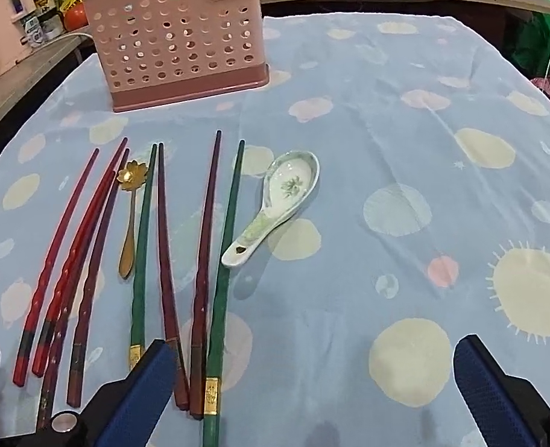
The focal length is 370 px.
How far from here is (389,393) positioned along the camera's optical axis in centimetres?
16.4

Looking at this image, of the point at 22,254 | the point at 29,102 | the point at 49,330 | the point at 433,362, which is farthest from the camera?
the point at 29,102

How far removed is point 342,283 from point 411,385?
0.071 m

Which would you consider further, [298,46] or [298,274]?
[298,46]

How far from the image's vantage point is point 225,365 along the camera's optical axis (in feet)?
0.615

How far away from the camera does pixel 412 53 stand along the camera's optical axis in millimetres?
414

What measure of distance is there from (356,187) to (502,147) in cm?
14.0

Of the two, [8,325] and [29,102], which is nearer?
[8,325]

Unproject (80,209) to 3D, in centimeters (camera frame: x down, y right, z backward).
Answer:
(-1.4, -16.9, -29.4)

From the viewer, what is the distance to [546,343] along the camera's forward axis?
161 mm

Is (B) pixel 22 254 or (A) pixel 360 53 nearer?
(B) pixel 22 254

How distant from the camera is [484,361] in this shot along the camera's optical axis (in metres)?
0.085

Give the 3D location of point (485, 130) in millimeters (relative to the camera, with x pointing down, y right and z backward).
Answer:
(-86, 184, -288)

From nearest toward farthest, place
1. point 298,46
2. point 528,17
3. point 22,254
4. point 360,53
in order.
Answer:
point 22,254 → point 360,53 → point 298,46 → point 528,17

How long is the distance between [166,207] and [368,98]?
211 millimetres

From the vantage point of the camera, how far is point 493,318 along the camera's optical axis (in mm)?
178

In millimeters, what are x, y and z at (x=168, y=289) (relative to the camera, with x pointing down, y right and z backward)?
(39, -66, -221)

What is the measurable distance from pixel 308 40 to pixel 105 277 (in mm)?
399

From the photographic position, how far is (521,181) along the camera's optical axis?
24.3 centimetres

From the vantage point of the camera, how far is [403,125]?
30.1cm

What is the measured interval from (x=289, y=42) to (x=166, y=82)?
0.614 feet

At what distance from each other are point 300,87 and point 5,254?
330 mm

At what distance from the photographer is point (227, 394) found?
17.6 centimetres
